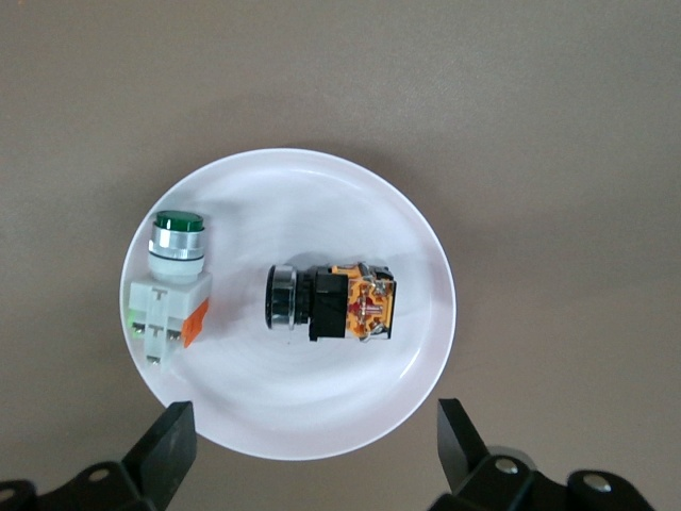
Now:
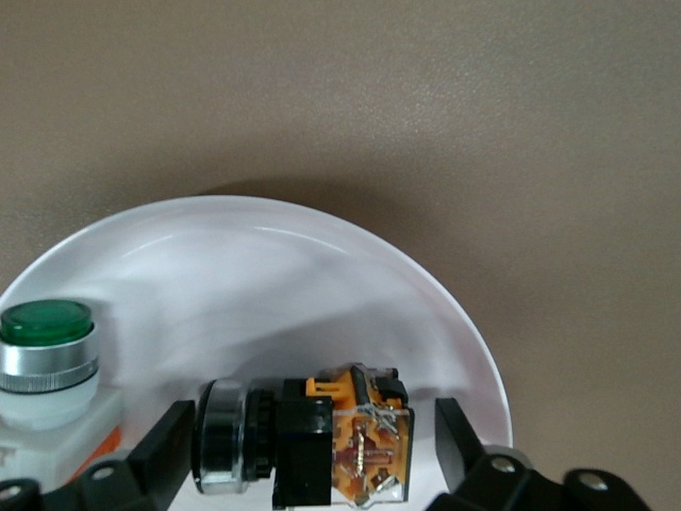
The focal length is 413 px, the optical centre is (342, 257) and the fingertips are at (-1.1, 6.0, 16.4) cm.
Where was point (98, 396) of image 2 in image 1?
[202, 273]
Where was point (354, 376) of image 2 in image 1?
[361, 268]
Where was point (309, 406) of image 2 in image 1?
[334, 278]
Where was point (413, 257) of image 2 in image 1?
[404, 194]
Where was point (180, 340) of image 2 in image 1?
[252, 242]
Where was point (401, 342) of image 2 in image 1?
[391, 249]
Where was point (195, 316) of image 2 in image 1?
[263, 227]
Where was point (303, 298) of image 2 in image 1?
[333, 218]
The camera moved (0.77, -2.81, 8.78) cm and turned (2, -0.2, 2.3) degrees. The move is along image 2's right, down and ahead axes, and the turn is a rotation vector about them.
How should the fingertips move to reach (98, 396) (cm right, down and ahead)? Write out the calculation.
In image 1: (202, 273)
Lens distortion: small
Corrected for the turn = (202, 273) rotated by (-2, 0.2, -2.3) degrees = (204, 293)
Shift in x = 204 - 98 = 106 px
Pixels from centre = 204 - 342 = -138 px
Depth = (focal length × move right - pixels from centre × move ahead) / shift = (413 × 0.77 - (-138) × 8.78) / 106 = (318.01 - (-1211.64)) / 106 = 1529.65 / 106 = 14.4 cm
Right of the camera = (x - centre x) × depth / focal length = (98 - 342) × 14.4 / 413 = -8.5 cm
Down from the camera = (y - centre y) × depth / focal length = (396 - 257) × 14.4 / 413 = 4.8 cm
Offset = (right, down, depth) - fingertips = (-8.5, 4.8, 14.4) - (-1.1, 6.0, 16.4) = (-7.4, -1.2, -2.0) cm
Would the fingertips close on that exact spot? no
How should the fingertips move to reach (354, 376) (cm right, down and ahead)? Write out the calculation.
In image 1: (361, 268)
Lens distortion: small
Corrected for the turn = (361, 268) rotated by (-2, 0.2, -2.3) degrees = (363, 282)
Shift in y = 282 - 376 = -94 px
Pixels from centre = 282 - 257 = 25 px
Depth = (focal length × move down - pixels from centre × move ahead) / shift = (413 × (-2.81) - 25 × 8.78) / (-94) = (-1160.53 - 219.5) / (-94) = -1380.03 / (-94) = 14.7 cm
Right of the camera = (x - centre x) × depth / focal length = (354 - 342) × 14.7 / 413 = 0.4 cm
Down from the camera = (y - centre y) × depth / focal length = (376 - 257) × 14.7 / 413 = 4.2 cm
Offset = (right, down, depth) - fingertips = (0.4, 4.2, 14.7) - (-1.1, 6.0, 16.4) = (1.5, -1.8, -1.7) cm
Would the fingertips close on that exact spot? no
